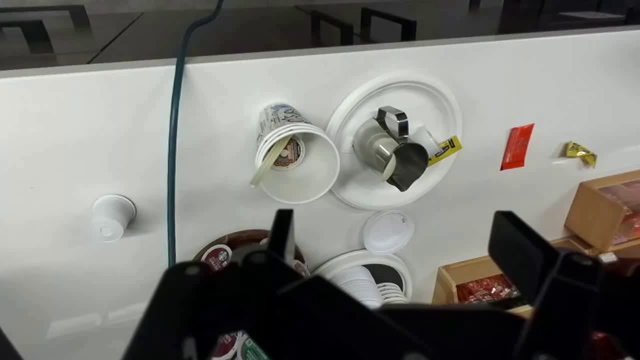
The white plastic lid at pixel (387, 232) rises 1.8 cm from the countertop.
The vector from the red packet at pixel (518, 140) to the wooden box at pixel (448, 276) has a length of 28.6 cm.
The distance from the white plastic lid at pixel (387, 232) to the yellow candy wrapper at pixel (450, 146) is 18.0 cm.
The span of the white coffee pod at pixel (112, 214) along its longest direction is 6.0 cm.
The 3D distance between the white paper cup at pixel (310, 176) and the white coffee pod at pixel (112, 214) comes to 25.1 cm.
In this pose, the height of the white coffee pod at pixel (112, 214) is 4.8 cm.
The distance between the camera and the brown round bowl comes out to 54.1 cm.
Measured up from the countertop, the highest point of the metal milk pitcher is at 11.8 cm.
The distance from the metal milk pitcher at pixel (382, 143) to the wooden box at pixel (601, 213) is 51.5 cm.
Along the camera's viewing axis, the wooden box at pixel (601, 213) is 71.3 cm out.
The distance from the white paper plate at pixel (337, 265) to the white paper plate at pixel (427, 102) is 30.1 cm.
